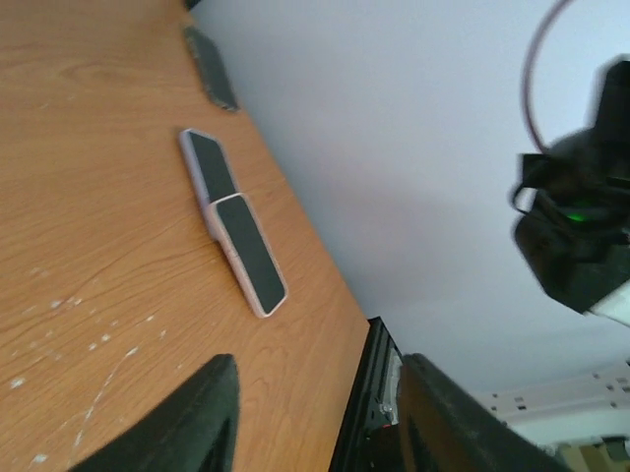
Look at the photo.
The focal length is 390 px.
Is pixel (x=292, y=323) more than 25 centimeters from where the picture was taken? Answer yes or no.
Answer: Yes
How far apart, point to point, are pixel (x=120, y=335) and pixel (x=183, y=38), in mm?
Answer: 500 millimeters
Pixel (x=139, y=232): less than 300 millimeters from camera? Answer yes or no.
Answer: No
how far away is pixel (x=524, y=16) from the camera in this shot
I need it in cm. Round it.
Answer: 58 centimeters
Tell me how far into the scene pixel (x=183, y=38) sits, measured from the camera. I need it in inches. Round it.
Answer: 24 inches
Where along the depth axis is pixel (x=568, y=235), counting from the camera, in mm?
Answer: 282 millimeters
